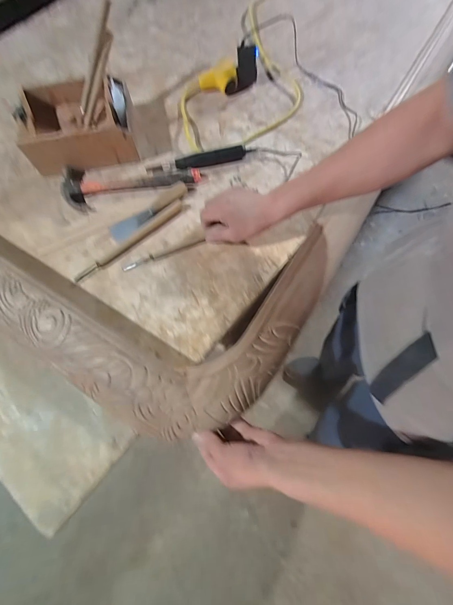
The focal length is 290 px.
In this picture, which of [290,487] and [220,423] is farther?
[220,423]

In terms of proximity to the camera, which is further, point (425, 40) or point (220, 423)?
point (425, 40)

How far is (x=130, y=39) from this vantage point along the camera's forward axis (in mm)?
794

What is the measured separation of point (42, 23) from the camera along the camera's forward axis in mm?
813

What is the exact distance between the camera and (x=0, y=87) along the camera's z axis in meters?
0.738

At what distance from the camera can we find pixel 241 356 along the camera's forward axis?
41.5 centimetres

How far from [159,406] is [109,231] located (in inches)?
13.54

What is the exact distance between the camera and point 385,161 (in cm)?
39.1

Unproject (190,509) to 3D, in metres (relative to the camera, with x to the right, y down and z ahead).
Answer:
(-0.140, 0.795, 1.129)

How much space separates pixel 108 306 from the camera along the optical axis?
500 millimetres

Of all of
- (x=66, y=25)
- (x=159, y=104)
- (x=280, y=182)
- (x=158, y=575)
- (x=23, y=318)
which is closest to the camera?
(x=23, y=318)

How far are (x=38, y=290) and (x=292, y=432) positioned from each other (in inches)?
41.26

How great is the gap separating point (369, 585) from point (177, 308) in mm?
1280

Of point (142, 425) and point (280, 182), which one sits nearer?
point (142, 425)

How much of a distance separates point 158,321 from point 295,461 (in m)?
0.284

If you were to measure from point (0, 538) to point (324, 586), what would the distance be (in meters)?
1.178

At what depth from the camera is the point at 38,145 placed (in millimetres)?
542

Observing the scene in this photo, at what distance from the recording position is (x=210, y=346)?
0.467m

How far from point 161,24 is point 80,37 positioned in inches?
8.82

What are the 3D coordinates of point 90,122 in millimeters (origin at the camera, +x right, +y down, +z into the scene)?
(-290, -382, 623)

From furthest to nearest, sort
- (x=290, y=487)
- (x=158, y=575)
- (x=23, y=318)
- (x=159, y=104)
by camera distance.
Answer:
(x=158, y=575) > (x=159, y=104) > (x=23, y=318) > (x=290, y=487)

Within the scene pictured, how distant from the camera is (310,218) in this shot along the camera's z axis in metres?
0.547

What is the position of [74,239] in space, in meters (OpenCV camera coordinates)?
(-0.288, -0.120, 0.556)
